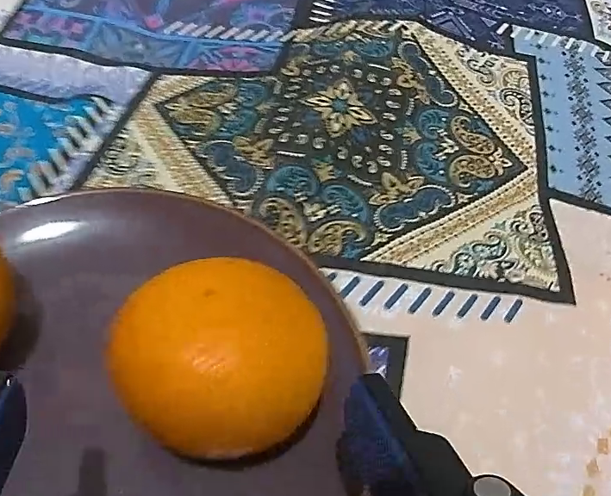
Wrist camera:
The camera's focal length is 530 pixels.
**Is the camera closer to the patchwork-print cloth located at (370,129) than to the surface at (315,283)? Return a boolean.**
false

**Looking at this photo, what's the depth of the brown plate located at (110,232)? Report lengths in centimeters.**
20.7

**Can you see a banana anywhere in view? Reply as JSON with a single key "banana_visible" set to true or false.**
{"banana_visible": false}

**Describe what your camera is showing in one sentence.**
A round orange citrus fruit sits on a dark brownish plate, with part of another orange item at the left edge, on a cloth printed with a colourful patchwork of paisley and floral patterns, and dark gripper fingers show at the bottom.

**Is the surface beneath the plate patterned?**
Yes, it's patterned.

